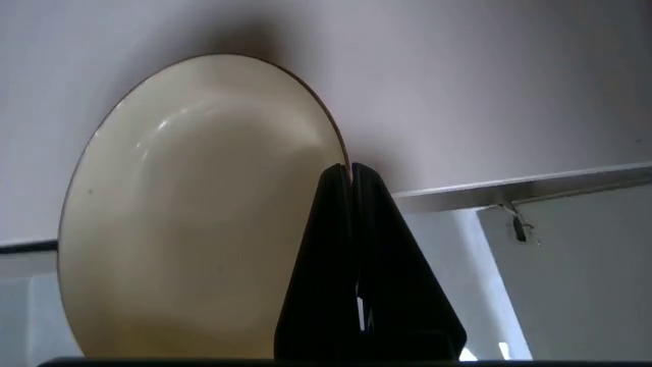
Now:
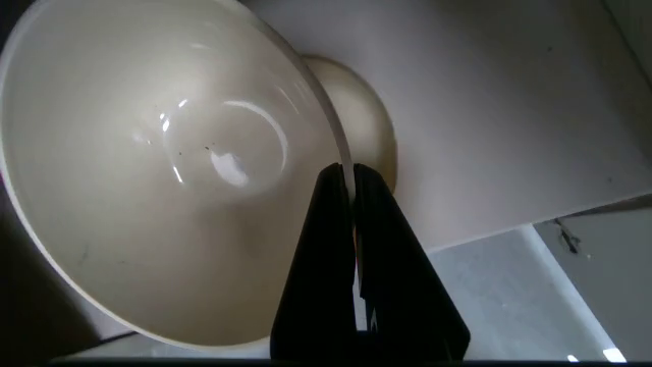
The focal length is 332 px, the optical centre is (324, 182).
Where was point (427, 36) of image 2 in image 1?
out of view
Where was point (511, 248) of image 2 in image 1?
[447, 236]
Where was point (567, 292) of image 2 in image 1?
[487, 284]
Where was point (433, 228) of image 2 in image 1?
[439, 164]
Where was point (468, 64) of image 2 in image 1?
out of view
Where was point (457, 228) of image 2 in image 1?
[466, 169]
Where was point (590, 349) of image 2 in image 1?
[495, 337]
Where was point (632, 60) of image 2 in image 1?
out of view
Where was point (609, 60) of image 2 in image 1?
out of view
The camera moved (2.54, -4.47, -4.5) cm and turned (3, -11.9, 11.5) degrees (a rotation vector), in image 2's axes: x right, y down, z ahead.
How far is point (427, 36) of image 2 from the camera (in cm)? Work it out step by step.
Match in image 1: out of view, so can't triangulate
Depth ≈ 20.2 cm
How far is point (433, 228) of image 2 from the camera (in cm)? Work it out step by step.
Match in image 1: (439, 164)
Lens distortion: small
With the camera's turn undone = (439, 164) rotated by (-3, 11.9, -11.5) degrees = (517, 148)
Parallax in x = 517 - 433 = 84 px
Pixels from centre = 517 - 324 = 193 px
Depth = (focal length × move right - pixels from centre × move ahead) / parallax = (332 × 2.54 - 193 × (-4.5)) / 84 = (843.28 - (-868.5)) / 84 = 1711.78 / 84 = 20.4 cm
